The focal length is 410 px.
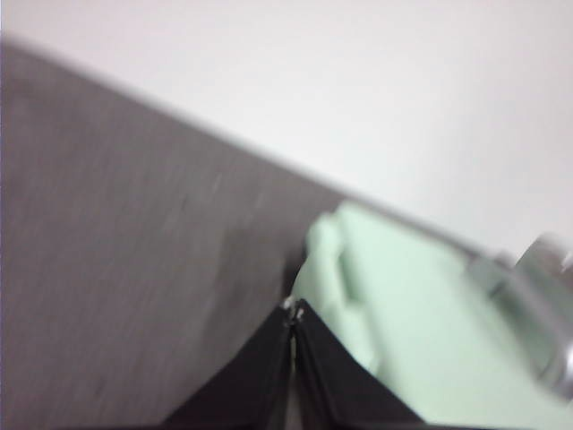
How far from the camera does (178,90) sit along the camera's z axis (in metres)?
0.669

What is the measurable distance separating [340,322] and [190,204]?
25.9cm

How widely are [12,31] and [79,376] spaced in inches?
23.94

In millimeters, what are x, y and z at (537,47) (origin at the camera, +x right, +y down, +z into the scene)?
(401, -277, 670)

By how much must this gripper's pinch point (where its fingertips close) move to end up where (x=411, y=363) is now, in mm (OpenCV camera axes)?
(69, 58, 118)

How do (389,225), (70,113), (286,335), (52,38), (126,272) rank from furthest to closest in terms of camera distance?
(52,38)
(70,113)
(389,225)
(126,272)
(286,335)

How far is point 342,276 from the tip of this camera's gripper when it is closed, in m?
0.211

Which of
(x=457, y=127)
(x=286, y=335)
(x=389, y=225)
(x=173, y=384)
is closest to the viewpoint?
(x=286, y=335)

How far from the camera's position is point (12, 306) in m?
0.254

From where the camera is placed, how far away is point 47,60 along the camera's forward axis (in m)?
0.631

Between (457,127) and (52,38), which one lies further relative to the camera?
(457,127)

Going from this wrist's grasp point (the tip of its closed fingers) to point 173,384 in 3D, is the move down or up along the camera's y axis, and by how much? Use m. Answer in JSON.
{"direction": "down", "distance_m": 0.078}

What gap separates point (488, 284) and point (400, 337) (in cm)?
15.9

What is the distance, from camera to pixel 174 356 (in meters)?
0.278

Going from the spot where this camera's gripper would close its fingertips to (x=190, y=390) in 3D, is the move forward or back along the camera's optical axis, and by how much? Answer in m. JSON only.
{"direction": "forward", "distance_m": 0.139}

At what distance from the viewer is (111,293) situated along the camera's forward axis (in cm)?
29.9

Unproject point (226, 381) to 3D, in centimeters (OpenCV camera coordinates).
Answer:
(-1.3, 3.2, 7.8)

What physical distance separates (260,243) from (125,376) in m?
0.228

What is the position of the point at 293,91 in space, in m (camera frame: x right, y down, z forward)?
(0.000, -0.208, 0.682)

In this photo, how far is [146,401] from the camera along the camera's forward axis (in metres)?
0.243

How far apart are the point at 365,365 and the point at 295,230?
0.298 meters

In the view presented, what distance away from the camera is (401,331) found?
0.869 ft

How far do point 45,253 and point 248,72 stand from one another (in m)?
0.459

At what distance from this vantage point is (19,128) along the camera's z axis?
43.3cm

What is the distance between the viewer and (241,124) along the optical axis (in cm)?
70.1

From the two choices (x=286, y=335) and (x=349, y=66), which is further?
(x=349, y=66)

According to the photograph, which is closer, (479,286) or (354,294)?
(354,294)
